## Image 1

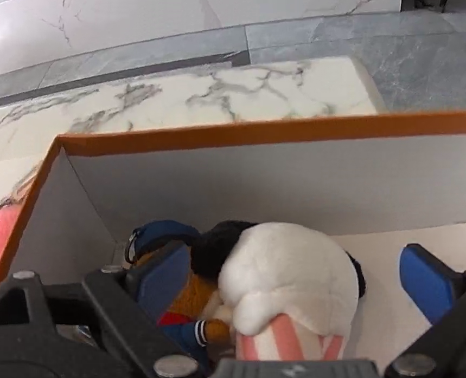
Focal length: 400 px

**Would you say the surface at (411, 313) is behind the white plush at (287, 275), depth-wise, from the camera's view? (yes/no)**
yes

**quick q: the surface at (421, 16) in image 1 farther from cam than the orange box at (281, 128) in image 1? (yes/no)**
yes

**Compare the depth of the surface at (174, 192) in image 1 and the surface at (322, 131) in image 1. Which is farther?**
the surface at (174, 192) in image 1

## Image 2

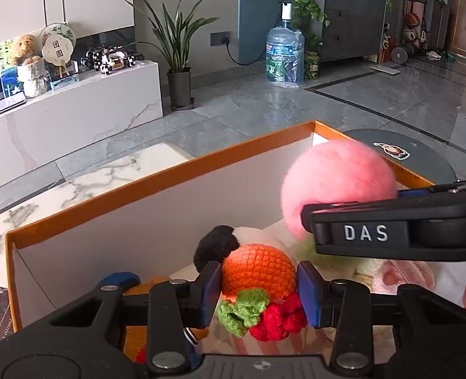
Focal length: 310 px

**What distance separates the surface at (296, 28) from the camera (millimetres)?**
1994 mm

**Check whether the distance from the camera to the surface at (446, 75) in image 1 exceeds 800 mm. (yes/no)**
yes

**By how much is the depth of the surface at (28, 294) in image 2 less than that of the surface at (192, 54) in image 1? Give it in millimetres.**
1168 mm

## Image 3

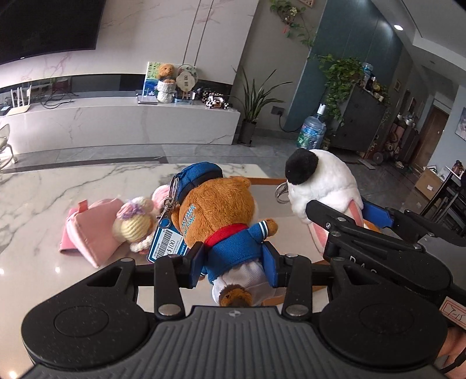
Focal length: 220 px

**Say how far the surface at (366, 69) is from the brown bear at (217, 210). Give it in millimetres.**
3098 mm

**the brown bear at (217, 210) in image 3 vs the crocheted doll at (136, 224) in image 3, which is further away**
the crocheted doll

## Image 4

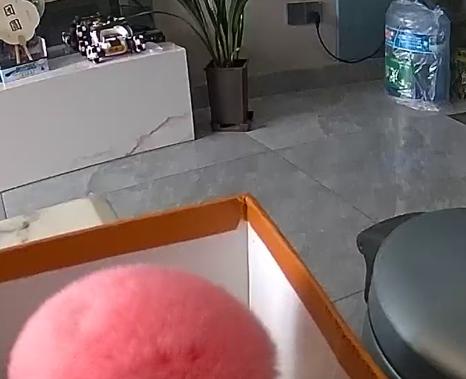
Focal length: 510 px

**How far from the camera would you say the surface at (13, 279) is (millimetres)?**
212 mm

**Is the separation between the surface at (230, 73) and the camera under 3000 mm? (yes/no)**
yes

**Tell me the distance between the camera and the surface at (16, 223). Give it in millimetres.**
455 mm

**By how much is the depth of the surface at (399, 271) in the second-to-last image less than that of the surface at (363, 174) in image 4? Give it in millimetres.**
1334 mm

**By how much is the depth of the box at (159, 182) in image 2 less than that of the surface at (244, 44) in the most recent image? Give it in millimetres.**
1677 mm

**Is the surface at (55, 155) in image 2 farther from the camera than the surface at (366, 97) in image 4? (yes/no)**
no

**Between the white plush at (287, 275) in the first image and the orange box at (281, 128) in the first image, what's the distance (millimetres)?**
79 mm

